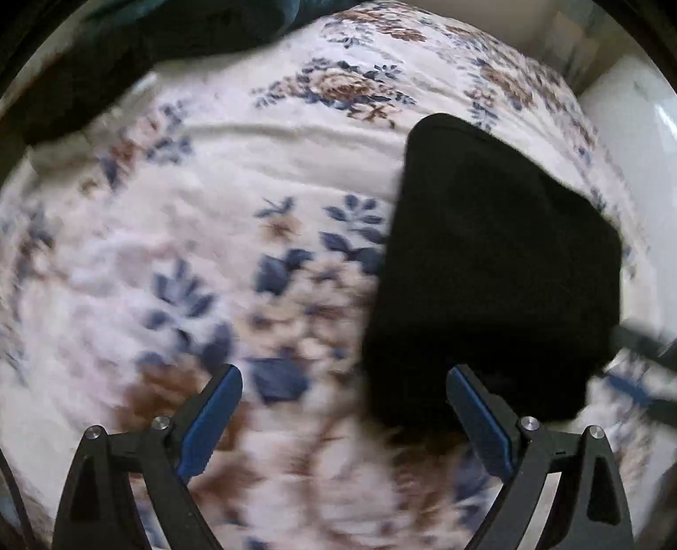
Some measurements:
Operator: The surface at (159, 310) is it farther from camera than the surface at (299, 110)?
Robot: No
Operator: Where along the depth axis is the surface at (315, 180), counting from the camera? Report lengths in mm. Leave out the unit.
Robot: 263
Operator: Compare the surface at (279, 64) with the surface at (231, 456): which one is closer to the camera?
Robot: surface at (231, 456)
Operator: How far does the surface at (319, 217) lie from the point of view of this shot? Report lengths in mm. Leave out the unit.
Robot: 246
